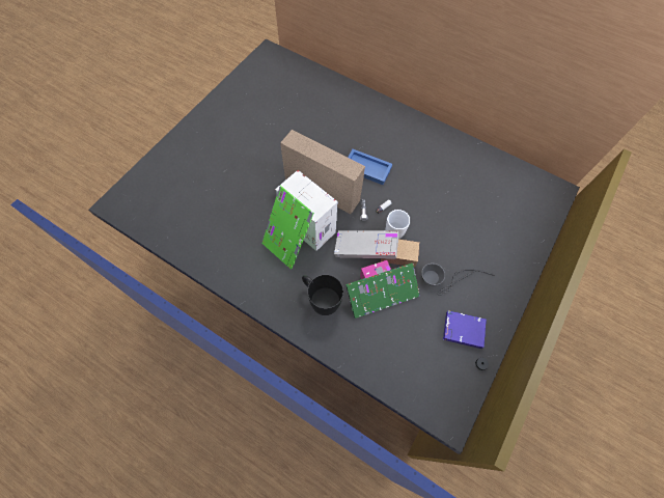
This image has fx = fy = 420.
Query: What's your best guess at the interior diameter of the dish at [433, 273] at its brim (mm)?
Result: 58
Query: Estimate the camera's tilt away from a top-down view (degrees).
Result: 25
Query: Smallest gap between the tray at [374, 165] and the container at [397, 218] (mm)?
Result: 125
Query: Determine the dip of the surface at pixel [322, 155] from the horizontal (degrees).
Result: 0
